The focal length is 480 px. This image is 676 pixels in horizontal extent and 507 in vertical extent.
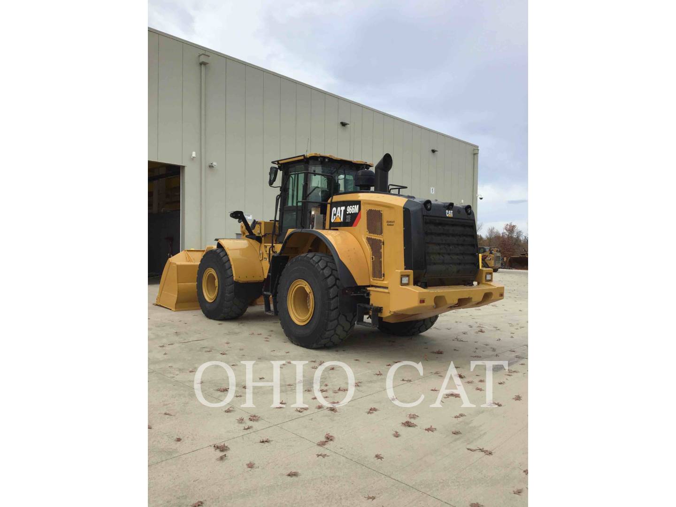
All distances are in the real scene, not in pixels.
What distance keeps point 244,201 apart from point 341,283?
987 centimetres

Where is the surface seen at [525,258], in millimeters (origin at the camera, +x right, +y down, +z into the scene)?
(10147, 267, 26172)

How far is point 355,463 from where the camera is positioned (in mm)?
2990

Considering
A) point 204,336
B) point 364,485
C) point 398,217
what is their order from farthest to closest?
point 204,336
point 398,217
point 364,485

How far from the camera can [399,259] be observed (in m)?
5.63

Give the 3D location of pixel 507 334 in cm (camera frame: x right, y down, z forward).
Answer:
(265, 127, 757)

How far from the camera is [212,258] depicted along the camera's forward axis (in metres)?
8.40

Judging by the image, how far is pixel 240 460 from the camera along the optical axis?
299 cm

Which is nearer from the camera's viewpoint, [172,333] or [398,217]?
[398,217]

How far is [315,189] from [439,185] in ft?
55.8

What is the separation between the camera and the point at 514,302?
12.1 meters

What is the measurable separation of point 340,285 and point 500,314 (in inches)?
200

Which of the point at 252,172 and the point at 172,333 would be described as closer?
the point at 172,333

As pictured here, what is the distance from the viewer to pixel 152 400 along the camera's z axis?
162 inches

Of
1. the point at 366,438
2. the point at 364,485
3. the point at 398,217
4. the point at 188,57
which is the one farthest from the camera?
the point at 188,57

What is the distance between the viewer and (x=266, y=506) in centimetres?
248

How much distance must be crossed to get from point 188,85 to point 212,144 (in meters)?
1.71

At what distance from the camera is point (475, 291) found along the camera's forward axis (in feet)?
19.3

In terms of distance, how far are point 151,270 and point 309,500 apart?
16.8 metres

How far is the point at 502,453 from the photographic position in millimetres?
3172

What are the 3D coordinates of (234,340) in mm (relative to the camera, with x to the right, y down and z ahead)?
(-1445, 1204, 6723)

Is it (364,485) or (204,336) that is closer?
(364,485)

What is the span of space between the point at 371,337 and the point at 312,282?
1604 millimetres
